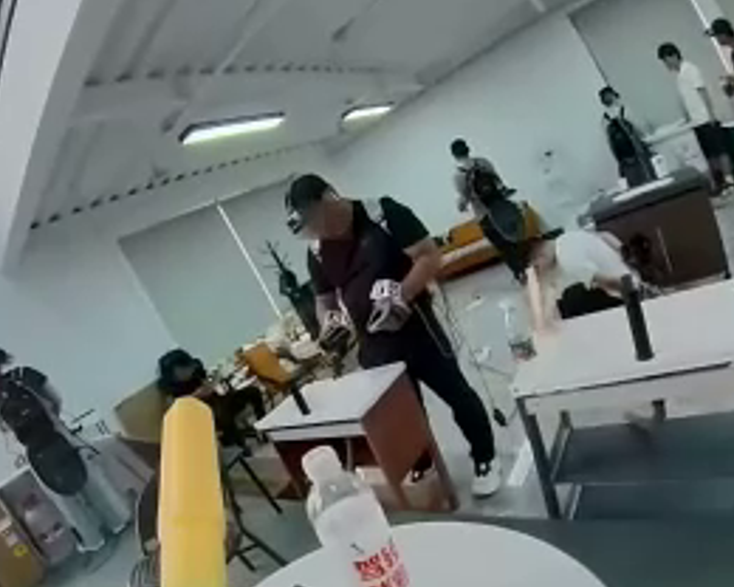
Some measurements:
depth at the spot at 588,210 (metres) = 5.35
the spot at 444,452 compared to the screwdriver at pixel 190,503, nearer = screwdriver at pixel 190,503
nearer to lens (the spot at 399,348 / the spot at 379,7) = spot at 399,348
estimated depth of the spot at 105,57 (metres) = 2.14
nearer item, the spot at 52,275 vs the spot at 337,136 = spot at 52,275
